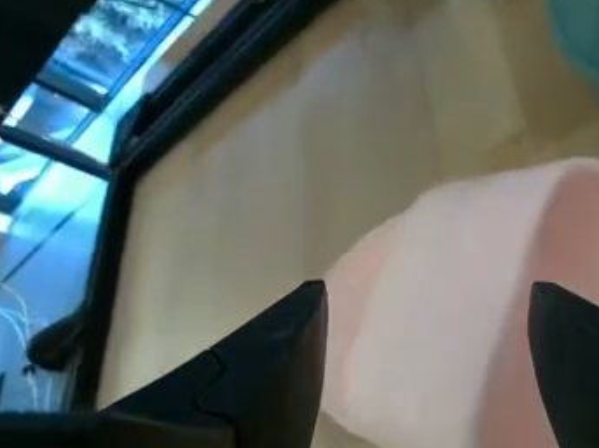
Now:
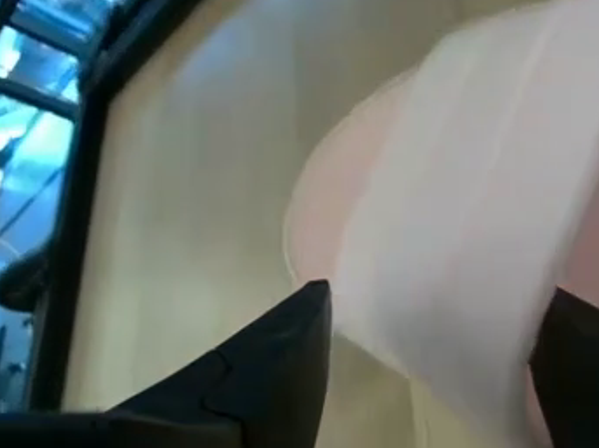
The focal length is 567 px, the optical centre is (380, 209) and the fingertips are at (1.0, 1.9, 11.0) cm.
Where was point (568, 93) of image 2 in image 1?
[490, 254]
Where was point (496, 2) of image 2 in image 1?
[462, 145]
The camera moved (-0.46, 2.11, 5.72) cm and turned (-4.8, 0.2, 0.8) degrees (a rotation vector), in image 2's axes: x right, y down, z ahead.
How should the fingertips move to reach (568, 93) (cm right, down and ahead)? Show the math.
In image 1: (490, 254)
Lens distortion: small
Without the rotation = (490, 254) rotated by (4.8, -0.2, -0.8) degrees = (488, 205)
Disparity in y = 205 - 93 = 112 px
Pixels from centre = 205 - 209 = -4 px
Depth = (focal length · move down - pixels from centre · move ahead) / disparity = (567 · 2.11 - (-4) · 5.72) / 112 = (1196.37 - (-22.88)) / 112 = 1219.25 / 112 = 10.9 cm
Right of the camera = (x - centre x) · depth / focal length = (568 - 380) · 10.9 / 567 = 3.6 cm
Down from the camera = (y - centre y) · depth / focal length = (93 - 209) · 10.9 / 567 = -2.2 cm
Offset = (right, down, depth) - fingertips = (3.6, -2.2, 10.9) - (1.0, 1.9, 11.0) = (2.6, -4.1, -0.1) cm
Is that point where the fingertips would close? no
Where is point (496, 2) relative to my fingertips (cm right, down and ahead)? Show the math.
In image 1: (462, 145)
Lens distortion: small
Without the rotation = (462, 145) rotated by (4.8, -0.2, -0.8) degrees = (460, 95)
Disparity in y = 95 - 2 = 93 px
Pixels from centre = 95 - 209 = -114 px
Depth = (focal length · move down - pixels from centre · move ahead) / disparity = (567 · 2.11 - (-114) · 5.72) / 93 = (1196.37 - (-652.08)) / 93 = 1848.45 / 93 = 19.9 cm
Right of the camera = (x - centre x) · depth / focal length = (496 - 380) · 19.9 / 567 = 4.1 cm
Down from the camera = (y - centre y) · depth / focal length = (2 - 209) · 19.9 / 567 = -7.3 cm
Offset = (right, down, depth) - fingertips = (4.1, -7.3, 19.9) - (1.0, 1.9, 11.0) = (3.1, -9.2, 8.9) cm
Is that point where the fingertips would close? no
